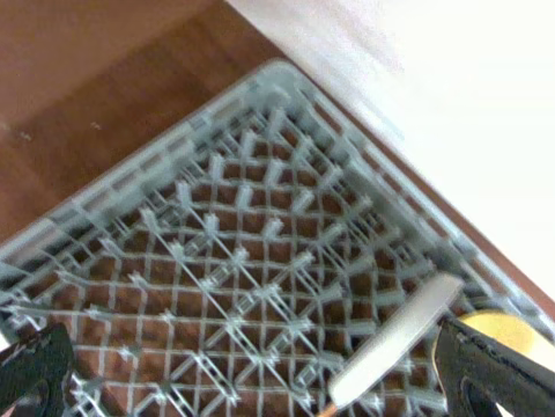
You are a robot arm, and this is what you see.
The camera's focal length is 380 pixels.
The z-distance from the camera to the point at <471, 359> is 0.08 meters.
From the camera's viewpoint, the closer of the point at <106, 194> and the point at <539, 393> is the point at <539, 393>.
Of the point at <128, 357> and the point at <339, 226>, the lower depth value goes to the point at <128, 357>.
The range from the camera to the point at <460, 184> is 0.56 meters.
The camera sees the point at <291, 116> at a depth of 0.57 meters.
The straight-line distance between the point at <106, 194> and the point at <291, 116> is 0.29 meters.
